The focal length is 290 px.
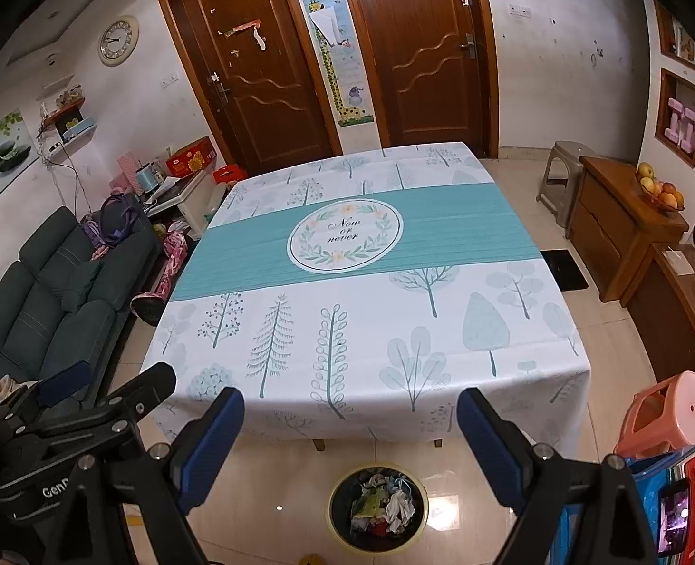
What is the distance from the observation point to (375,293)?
384 millimetres

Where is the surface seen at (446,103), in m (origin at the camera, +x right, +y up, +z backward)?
(0.736, 1.381, -1.827)

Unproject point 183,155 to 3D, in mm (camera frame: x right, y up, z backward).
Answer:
(-1202, 963, -1761)

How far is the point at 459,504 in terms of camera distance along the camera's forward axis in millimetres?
620

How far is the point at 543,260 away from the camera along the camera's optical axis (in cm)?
35.6

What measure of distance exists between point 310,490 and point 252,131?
7.847 feet

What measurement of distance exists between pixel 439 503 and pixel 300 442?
1.652 feet

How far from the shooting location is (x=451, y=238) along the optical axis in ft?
1.391

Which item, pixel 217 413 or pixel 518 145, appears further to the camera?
pixel 518 145

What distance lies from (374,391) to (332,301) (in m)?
0.144

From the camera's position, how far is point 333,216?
535 mm

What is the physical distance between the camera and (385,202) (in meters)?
0.527

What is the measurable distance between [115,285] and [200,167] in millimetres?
1050

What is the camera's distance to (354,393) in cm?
29.4

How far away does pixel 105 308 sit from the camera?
1.214m

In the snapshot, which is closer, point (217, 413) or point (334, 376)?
point (217, 413)

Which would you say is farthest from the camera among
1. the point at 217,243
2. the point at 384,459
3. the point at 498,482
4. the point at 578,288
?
the point at 578,288

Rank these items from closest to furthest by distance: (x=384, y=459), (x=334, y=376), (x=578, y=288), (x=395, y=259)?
(x=334, y=376) → (x=395, y=259) → (x=384, y=459) → (x=578, y=288)

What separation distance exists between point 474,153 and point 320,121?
48.36 inches

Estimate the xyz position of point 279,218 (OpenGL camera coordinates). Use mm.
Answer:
(-138, 132, -576)

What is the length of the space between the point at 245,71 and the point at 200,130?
1.856 ft

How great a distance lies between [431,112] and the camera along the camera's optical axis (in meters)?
1.897

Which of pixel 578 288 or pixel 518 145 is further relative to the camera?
pixel 518 145
